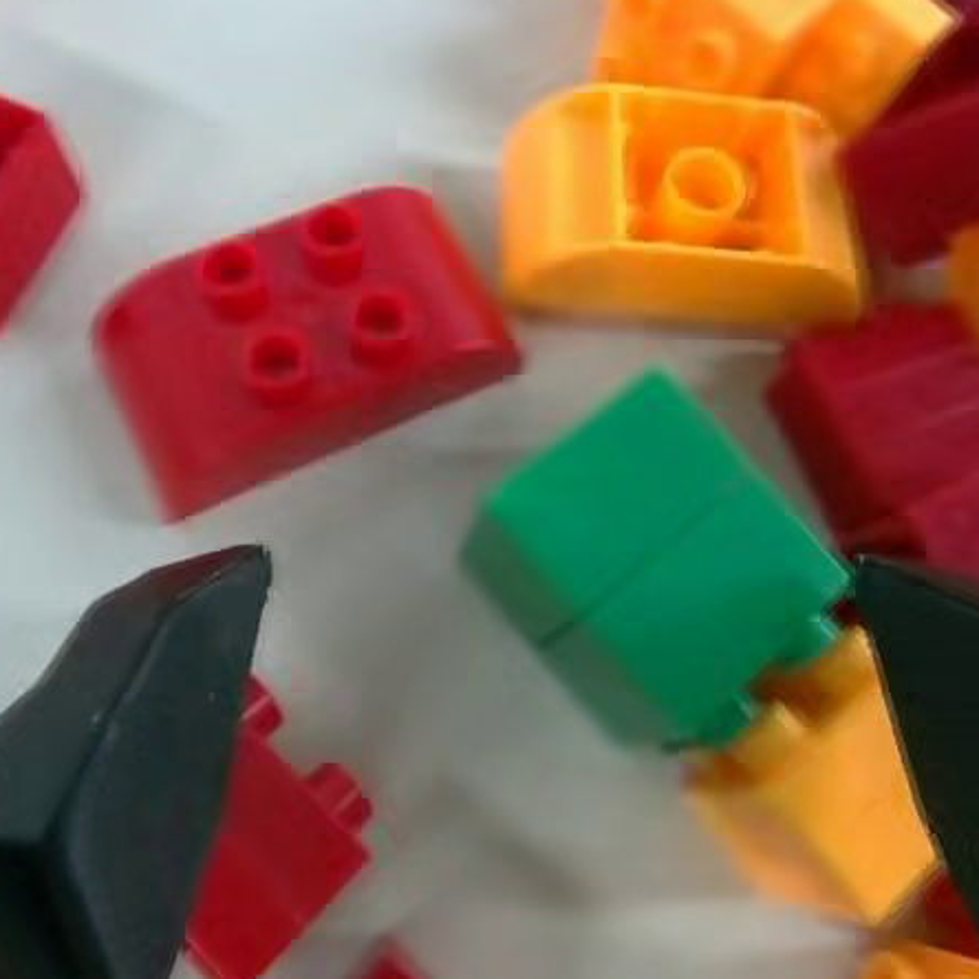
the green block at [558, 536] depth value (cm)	10.6
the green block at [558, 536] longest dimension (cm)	3.8
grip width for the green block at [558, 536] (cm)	1.8
